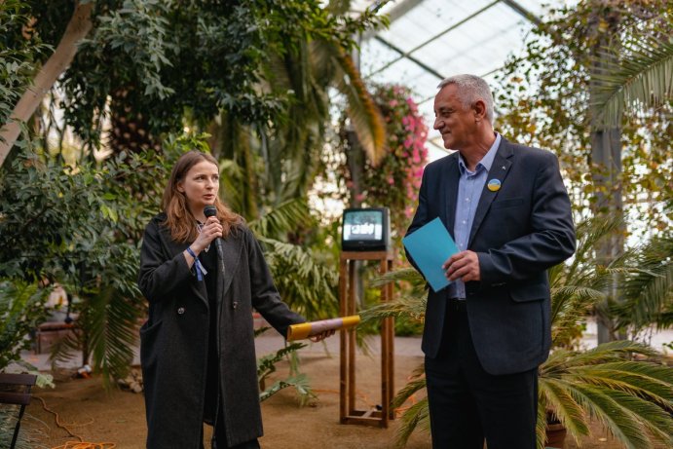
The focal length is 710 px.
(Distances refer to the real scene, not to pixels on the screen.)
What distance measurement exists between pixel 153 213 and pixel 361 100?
518cm

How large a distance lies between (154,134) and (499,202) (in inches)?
149

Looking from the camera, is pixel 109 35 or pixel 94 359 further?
pixel 94 359

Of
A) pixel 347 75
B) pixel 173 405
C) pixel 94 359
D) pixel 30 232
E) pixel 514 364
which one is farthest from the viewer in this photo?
pixel 347 75

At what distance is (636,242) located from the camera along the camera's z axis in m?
6.12

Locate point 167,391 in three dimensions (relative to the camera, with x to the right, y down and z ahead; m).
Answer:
(-0.71, 0.69, 2.94)

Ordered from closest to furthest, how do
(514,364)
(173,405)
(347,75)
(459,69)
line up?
(514,364), (173,405), (347,75), (459,69)

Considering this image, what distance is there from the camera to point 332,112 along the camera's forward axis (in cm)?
1240

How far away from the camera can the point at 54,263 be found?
4520 mm

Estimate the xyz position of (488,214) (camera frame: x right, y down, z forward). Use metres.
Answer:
(0.53, -0.03, 2.44)

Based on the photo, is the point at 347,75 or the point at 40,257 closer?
the point at 40,257

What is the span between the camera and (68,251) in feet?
15.4

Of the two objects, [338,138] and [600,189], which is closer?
[600,189]

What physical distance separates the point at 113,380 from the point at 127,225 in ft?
6.08

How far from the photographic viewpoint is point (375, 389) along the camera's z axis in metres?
6.87

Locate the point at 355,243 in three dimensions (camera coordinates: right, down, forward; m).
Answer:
(0.14, 0.14, 5.31)

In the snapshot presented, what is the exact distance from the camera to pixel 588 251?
502cm

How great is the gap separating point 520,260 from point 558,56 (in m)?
5.25

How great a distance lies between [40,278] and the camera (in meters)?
4.56

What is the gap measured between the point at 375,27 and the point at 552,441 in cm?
363

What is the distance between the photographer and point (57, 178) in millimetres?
4121

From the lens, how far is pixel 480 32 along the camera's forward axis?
11727mm

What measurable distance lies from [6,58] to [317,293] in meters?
3.61
